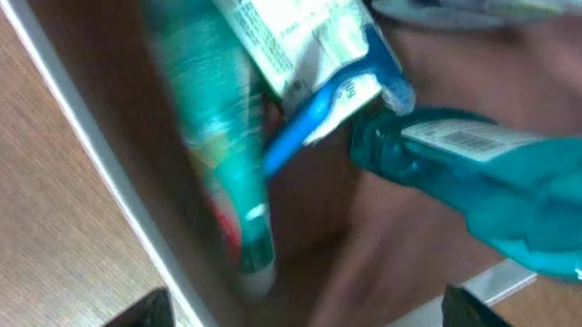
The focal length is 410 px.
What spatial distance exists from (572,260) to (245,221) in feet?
0.395

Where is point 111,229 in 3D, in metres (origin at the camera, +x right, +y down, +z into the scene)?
(-0.088, 0.032, 0.201)

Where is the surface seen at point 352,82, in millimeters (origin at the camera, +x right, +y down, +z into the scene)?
(27, -36, 180)

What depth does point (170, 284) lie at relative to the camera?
0.117m

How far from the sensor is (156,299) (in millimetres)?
87

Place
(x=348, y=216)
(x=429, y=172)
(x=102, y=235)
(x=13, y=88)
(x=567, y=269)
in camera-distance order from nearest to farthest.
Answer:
(x=567, y=269) < (x=429, y=172) < (x=13, y=88) < (x=102, y=235) < (x=348, y=216)

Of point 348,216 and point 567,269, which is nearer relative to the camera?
point 567,269

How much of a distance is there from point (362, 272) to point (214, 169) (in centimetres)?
8.3

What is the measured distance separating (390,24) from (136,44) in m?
0.122

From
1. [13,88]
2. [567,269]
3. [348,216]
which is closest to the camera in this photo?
[567,269]

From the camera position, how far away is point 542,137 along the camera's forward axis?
12.7cm

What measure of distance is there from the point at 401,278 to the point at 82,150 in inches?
6.09

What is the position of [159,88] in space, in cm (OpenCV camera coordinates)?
(-6.0, -3.4, 18.7)

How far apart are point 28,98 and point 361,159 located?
6.12 inches

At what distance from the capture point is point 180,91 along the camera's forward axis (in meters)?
0.170

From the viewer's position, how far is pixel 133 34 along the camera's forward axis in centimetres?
17.9

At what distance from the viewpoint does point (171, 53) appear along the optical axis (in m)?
0.168

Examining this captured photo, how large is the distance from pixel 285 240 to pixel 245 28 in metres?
0.112

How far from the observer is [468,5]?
0.466 feet

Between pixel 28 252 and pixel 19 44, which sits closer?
pixel 19 44

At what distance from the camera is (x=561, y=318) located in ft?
0.948

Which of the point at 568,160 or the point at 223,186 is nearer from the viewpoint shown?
the point at 568,160

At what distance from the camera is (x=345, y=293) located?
0.179m
